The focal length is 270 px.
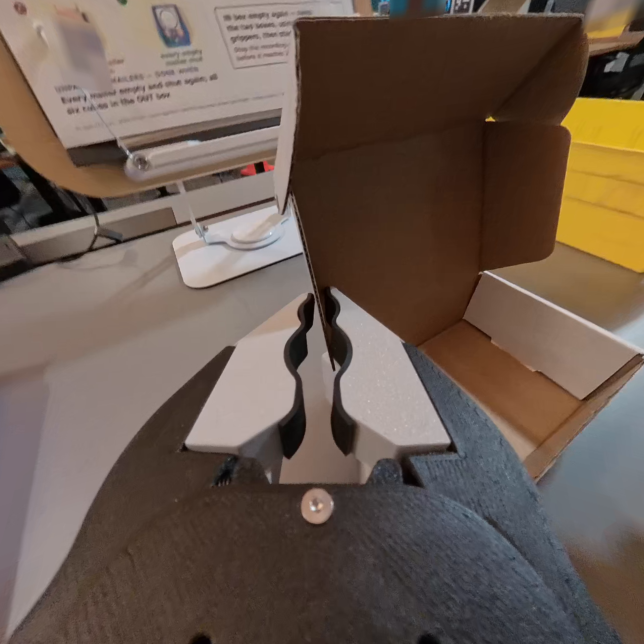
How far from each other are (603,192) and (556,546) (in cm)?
36.7

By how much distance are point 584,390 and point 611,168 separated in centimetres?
22.8

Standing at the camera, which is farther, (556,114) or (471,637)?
(556,114)

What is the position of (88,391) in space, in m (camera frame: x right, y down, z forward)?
(-0.203, 0.061, 0.235)

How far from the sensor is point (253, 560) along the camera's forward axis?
4.3 centimetres

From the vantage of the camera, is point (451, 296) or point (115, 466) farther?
point (451, 296)

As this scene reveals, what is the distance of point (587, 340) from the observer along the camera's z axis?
0.557 feet

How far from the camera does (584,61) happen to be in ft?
0.427

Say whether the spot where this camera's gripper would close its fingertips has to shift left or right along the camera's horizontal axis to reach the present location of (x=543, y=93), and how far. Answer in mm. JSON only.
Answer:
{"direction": "right", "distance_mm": 119}

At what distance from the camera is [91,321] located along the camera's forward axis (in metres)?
0.302

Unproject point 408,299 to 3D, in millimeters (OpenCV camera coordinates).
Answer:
(63, -16, 198)

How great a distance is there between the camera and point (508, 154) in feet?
0.549

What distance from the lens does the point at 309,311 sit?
12.1cm

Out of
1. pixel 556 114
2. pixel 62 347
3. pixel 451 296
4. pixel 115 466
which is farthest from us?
pixel 62 347

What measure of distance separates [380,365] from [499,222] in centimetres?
17.0

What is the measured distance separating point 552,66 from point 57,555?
37.8 cm

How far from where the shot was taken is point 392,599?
4.0cm

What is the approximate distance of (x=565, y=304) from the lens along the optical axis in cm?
25.7

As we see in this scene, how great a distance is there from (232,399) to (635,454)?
0.243 m

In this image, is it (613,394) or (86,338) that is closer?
(613,394)

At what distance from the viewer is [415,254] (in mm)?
187

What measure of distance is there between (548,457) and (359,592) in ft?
0.542

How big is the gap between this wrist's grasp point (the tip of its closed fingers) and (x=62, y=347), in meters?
0.294

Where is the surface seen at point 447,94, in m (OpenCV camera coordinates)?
(0.061, -0.112, 0.132)

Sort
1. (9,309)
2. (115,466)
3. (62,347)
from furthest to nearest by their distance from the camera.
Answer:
(9,309)
(62,347)
(115,466)

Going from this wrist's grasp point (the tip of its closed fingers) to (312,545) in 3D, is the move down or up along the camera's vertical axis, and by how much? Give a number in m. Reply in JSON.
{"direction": "down", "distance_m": 0.052}

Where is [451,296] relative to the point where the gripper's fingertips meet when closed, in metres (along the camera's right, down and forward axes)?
(0.106, -0.006, 0.068)
